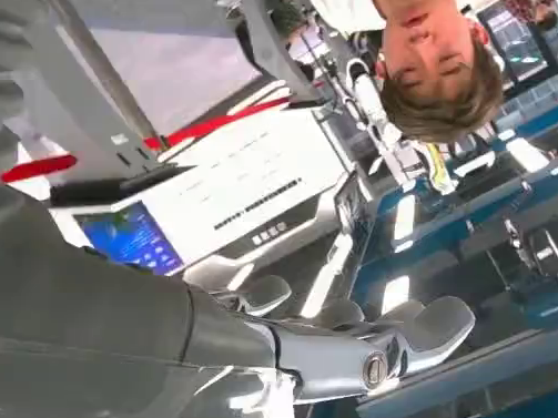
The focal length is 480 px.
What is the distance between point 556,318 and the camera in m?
2.016

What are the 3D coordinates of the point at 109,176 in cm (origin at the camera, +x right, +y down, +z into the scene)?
(-47.9, -9.4, 144.8)

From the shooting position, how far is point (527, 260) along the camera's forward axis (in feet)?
6.747

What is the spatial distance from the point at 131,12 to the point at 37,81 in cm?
151.9

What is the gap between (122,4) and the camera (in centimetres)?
260.7

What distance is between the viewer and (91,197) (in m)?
1.474

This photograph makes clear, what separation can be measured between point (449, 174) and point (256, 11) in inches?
73.64

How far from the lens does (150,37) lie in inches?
115.93

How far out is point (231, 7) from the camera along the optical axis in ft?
10.510

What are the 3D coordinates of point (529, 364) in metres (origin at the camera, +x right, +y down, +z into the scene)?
(1.228, 0.765, 2.232)

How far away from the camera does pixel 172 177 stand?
4.934 ft

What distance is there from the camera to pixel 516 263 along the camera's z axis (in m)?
2.136

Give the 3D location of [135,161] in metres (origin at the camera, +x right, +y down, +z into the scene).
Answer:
(-0.413, -0.142, 1.471)

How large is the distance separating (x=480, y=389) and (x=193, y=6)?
271.9 centimetres

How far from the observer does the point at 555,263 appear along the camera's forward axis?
77.64 inches
